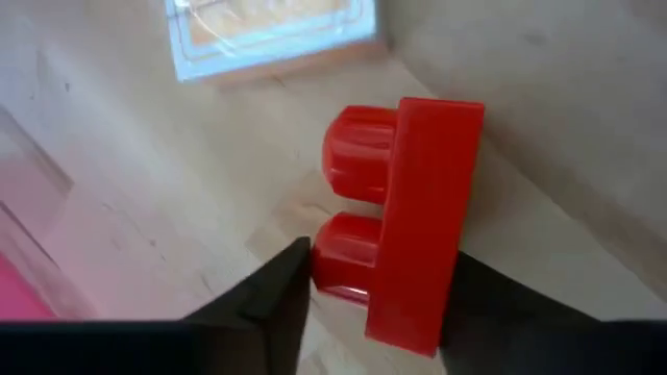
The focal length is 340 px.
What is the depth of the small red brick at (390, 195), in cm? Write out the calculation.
Actual size: about 5.9 cm
Edge pixels: (365, 335), (409, 98)
Apparent size = sqrt((409 - 365)^2 + (335 - 98)^2) = 241 px
Depth = focal length * actual size / apparent size = 340 * 5.9 / 241 = 8.3 cm
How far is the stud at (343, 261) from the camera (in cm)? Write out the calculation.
Actual size: about 2.3 cm
Edge pixels: (336, 295), (353, 214)
Apparent size = sqrt((353 - 336)^2 + (295 - 214)^2) = 83 px
Depth = focal length * actual size / apparent size = 340 * 2.3 / 83 = 9.4 cm
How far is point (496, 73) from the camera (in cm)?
9.8
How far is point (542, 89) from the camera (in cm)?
9.5
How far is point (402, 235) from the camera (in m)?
0.08
